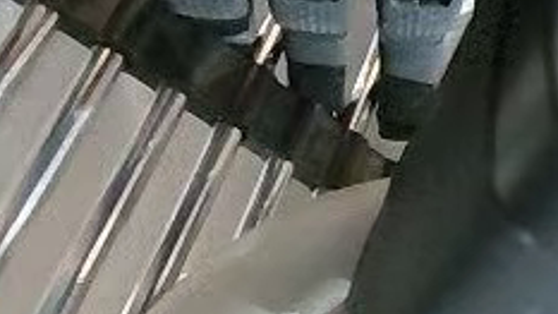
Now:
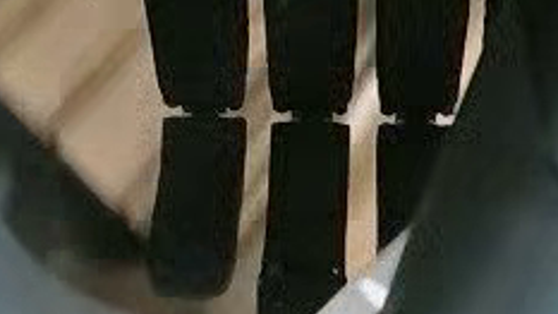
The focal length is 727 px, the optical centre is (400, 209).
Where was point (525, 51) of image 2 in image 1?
on the gripper
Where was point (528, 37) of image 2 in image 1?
on the gripper
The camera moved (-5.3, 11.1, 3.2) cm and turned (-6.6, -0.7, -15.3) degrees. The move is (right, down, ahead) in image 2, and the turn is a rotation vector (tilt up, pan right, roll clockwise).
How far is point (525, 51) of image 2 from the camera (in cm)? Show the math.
Same point in image 1: it moves with the camera, so can't triangulate
Depth by eye: about 5.4 cm
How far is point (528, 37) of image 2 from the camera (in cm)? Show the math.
Same point in image 1: it moves with the camera, so can't triangulate
Depth by eye: about 5.4 cm
